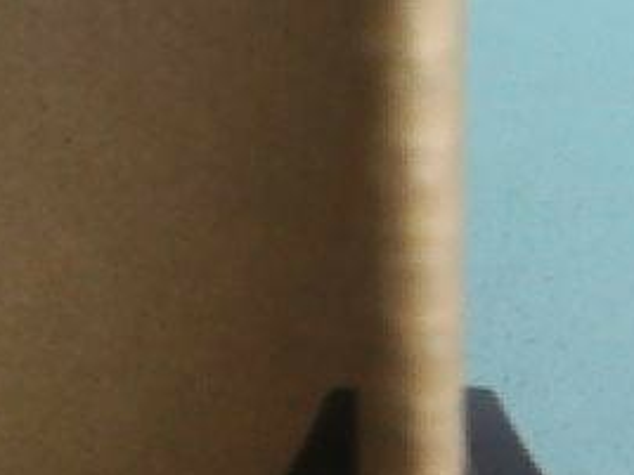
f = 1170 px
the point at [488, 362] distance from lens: 15.4 in.
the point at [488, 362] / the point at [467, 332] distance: 0.5 in.
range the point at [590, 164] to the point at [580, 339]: 2.5 in.
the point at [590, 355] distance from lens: 15.5 in.
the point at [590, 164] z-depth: 16.3 in.
